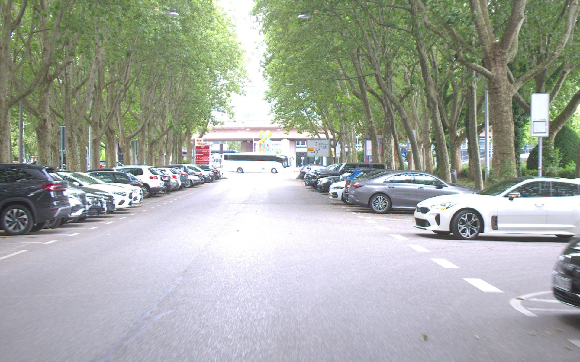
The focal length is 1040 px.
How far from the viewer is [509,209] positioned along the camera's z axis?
2201 cm

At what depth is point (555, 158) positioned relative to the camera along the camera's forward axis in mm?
55184

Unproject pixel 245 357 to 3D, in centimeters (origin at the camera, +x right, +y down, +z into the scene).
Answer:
(-34, 143, 824)

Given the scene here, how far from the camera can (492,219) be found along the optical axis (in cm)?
2187

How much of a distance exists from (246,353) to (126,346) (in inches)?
43.8

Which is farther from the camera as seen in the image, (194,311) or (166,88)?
(166,88)

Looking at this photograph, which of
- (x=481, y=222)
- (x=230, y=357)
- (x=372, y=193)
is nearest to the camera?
(x=230, y=357)

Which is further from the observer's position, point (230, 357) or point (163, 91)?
point (163, 91)

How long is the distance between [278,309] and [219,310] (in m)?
0.62

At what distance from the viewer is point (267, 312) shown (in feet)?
35.2

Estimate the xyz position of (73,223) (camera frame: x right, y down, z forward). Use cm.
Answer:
(-576, 125, 2781)

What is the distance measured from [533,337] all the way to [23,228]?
53.9ft

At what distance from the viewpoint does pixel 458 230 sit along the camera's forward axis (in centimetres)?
2186

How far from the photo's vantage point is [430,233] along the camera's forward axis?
24232 mm

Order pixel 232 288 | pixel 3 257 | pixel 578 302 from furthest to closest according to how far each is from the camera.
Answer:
pixel 3 257
pixel 232 288
pixel 578 302

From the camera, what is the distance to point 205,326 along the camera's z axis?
9.71m

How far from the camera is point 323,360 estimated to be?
809 cm

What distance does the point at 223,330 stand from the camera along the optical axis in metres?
9.55

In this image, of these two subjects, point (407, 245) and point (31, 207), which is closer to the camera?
point (407, 245)

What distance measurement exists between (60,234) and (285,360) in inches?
651

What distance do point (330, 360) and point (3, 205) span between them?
16.8 m

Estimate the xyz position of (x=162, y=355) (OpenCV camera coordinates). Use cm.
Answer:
(-101, 142, 829)

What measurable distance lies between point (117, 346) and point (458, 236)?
15.7m
